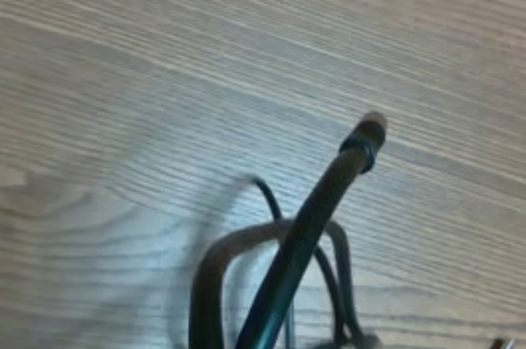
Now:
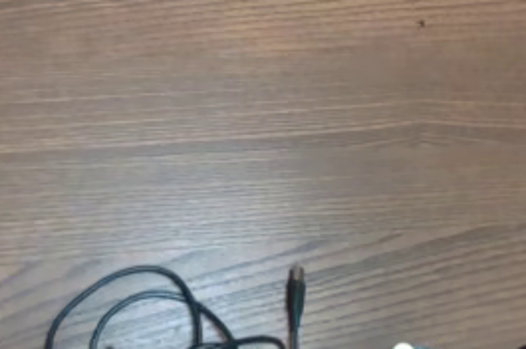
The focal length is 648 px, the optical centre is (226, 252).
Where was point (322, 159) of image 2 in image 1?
out of view
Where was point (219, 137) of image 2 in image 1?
[485, 167]
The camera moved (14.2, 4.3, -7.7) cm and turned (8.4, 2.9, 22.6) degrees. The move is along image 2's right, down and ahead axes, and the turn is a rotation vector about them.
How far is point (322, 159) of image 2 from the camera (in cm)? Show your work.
Match in image 1: out of view, so can't triangulate
Depth by eye ≈ 56.3 cm
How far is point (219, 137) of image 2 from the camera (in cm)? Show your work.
Match in image 1: (485, 167)
Lens distortion: small
With the camera's turn undone = (485, 167) rotated by (-8.4, -2.9, -22.6) degrees = (412, 178)
Disparity in x = 412 − 219 = 193 px
Pixels from centre = 412 − 226 = 186 px
Depth = (focal length × move right − pixels from centre × move ahead) ÷ disparity = (648 × 14.2 − 186 × (-7.7)) ÷ 193 = (9201.6 − (-1432.2)) ÷ 193 = 10633.8 ÷ 193 = 55.1 cm
